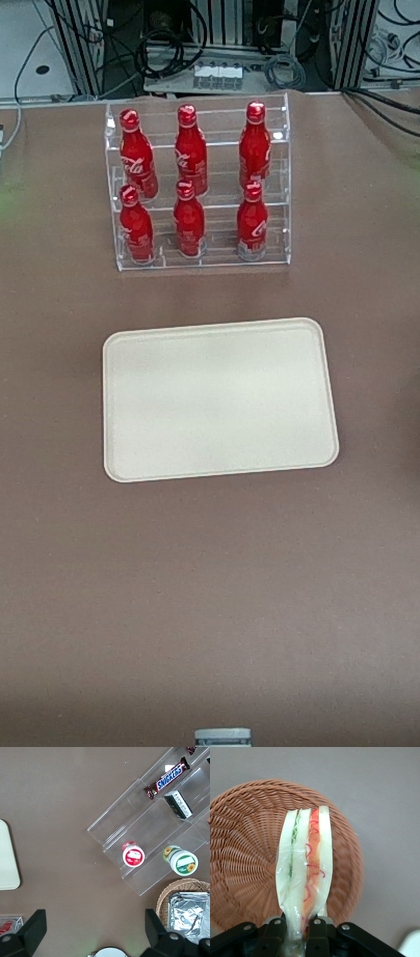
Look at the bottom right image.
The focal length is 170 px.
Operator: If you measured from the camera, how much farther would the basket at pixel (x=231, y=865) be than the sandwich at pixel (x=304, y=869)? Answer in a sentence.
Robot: The front-to-back separation from the sandwich at pixel (x=304, y=869) back to the basket at pixel (x=231, y=865) is 176 mm.
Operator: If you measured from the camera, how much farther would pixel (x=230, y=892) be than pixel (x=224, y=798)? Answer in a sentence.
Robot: The front-to-back separation from pixel (x=224, y=798) back to pixel (x=230, y=892) is 66 mm.
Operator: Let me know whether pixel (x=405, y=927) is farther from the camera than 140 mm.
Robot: Yes
